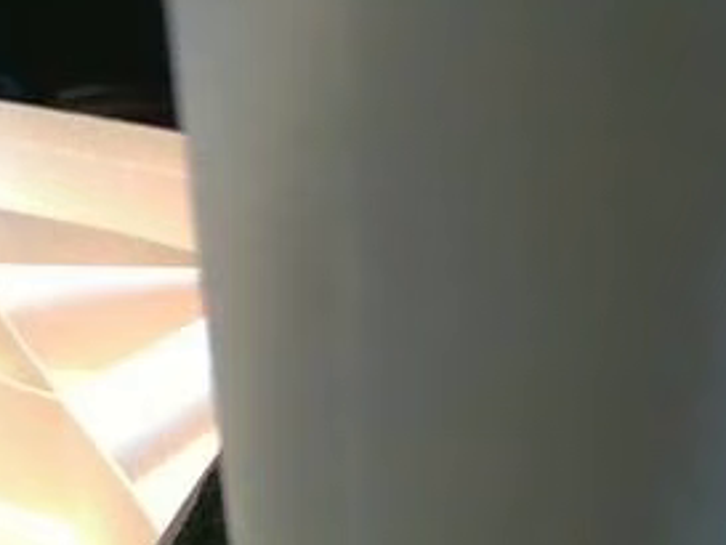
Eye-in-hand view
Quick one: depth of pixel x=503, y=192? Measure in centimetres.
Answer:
5.0 centimetres.
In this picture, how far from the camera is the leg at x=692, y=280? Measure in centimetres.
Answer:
4.9 centimetres.
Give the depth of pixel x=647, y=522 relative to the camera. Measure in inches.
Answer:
2.1 inches.
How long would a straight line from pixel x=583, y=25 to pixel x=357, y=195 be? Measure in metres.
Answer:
0.014 metres.
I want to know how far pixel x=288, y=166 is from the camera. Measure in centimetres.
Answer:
5.7 centimetres.
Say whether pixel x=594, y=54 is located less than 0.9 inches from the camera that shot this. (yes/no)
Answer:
No.
